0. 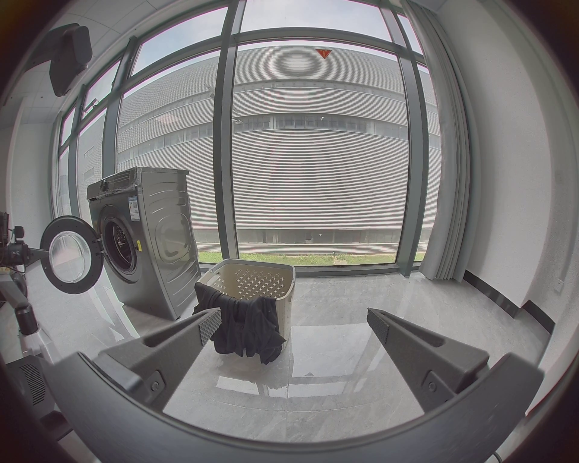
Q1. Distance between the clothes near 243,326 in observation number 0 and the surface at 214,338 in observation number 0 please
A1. My estimate is 166 mm.

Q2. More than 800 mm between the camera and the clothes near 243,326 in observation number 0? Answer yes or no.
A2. no

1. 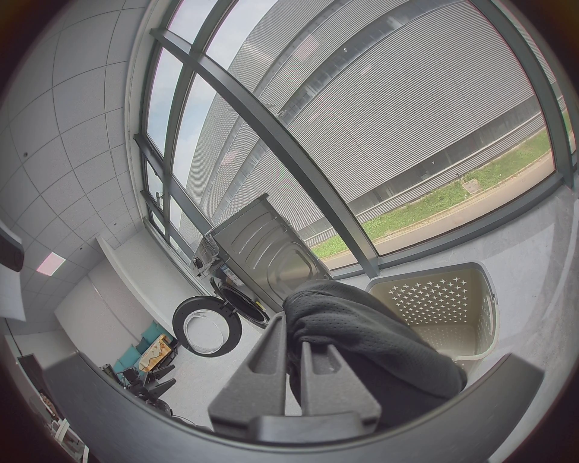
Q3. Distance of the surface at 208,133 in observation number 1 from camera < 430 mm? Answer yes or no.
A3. no

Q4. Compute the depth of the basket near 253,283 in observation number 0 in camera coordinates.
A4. The basket near 253,283 in observation number 0 sits about 775 mm away.

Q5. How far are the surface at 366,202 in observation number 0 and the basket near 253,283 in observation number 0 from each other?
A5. It's about 1006 mm.

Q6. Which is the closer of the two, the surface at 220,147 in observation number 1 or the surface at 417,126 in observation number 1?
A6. Should be the surface at 417,126 in observation number 1.

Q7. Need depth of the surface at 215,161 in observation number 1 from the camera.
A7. About 1212 mm from the camera.

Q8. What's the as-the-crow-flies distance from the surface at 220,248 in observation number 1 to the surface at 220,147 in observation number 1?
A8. Roughly 962 mm.

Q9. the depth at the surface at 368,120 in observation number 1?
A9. About 589 mm from the camera.

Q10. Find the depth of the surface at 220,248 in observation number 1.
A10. 543 mm, roughly.

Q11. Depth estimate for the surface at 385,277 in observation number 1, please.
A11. Somewhere near 455 mm.

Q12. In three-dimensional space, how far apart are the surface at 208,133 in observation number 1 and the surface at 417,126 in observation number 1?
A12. ~1392 mm

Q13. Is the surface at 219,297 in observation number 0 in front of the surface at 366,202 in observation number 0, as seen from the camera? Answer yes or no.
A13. yes

